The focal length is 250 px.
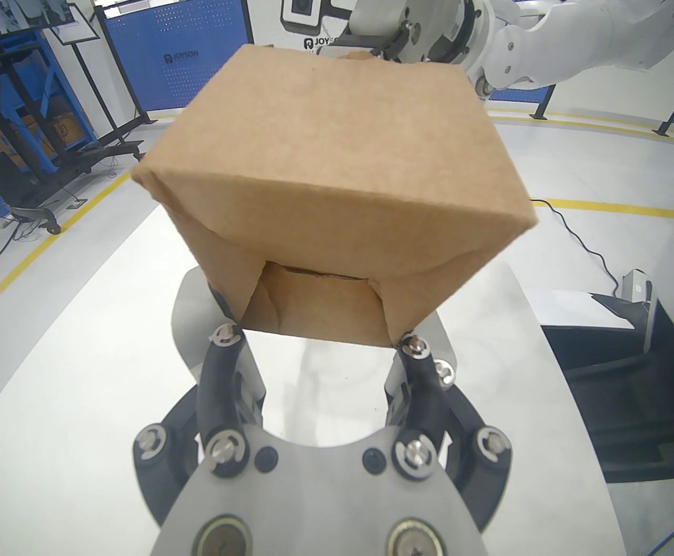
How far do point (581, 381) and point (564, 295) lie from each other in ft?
0.738

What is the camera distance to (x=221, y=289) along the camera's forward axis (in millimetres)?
90

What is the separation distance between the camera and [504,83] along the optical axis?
232 millimetres

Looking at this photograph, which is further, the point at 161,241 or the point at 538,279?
the point at 538,279

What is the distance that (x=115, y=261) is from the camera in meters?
0.370

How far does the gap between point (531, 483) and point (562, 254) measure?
1456 mm

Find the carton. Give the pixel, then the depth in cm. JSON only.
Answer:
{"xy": [337, 174], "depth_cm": 4.9}

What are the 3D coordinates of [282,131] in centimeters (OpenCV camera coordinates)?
(-0.9, -3.3, 5.4)

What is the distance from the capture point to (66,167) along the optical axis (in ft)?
5.884

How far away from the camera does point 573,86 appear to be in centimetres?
222.4

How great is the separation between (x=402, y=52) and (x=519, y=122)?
3168mm

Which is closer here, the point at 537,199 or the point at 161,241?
the point at 161,241

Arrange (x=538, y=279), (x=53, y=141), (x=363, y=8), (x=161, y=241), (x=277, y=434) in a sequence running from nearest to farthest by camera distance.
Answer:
(x=363, y=8) → (x=277, y=434) → (x=161, y=241) → (x=538, y=279) → (x=53, y=141)

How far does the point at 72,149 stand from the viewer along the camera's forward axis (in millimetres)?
2108

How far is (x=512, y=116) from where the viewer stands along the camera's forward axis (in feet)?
7.887

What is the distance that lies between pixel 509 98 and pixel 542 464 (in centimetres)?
342.6

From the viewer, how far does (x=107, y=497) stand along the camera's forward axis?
18.1 cm

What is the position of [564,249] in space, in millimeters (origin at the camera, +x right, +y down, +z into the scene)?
(1222, -167, 1200)
